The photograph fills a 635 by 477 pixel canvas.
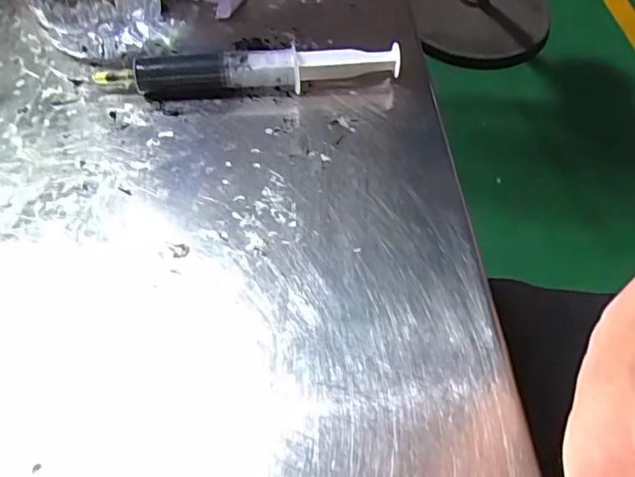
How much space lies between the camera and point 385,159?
9.83 inches

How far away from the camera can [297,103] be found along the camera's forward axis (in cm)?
26.4

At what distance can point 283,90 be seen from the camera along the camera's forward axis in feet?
0.874

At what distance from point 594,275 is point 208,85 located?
1.094 m

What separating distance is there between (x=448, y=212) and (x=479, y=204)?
1.068 metres

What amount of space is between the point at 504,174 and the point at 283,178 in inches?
45.95

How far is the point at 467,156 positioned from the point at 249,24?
1.134 meters

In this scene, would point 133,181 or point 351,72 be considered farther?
point 351,72

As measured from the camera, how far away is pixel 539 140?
53.69 inches

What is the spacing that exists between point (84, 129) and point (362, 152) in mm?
129

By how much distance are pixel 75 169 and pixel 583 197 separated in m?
1.221

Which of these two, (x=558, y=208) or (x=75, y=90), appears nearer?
(x=75, y=90)

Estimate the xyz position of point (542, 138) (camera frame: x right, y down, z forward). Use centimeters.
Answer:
(56.8, -25.2, 136.6)

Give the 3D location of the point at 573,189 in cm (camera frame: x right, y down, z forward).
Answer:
(59.1, -11.2, 124.8)

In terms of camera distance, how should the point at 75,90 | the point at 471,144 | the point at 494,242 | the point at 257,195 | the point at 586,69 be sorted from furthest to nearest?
the point at 586,69
the point at 471,144
the point at 494,242
the point at 75,90
the point at 257,195

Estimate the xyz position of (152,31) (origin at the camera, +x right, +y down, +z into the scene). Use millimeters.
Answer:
(-87, -109, 285)

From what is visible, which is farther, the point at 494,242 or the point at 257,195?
the point at 494,242

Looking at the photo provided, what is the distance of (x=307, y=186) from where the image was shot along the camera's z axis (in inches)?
9.39

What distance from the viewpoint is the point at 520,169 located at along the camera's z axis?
1317 millimetres

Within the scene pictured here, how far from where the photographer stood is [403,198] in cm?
23.8

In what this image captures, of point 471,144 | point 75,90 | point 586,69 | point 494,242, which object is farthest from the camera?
point 586,69

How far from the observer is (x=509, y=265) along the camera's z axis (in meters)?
1.184

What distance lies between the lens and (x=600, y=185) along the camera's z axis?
1243 millimetres
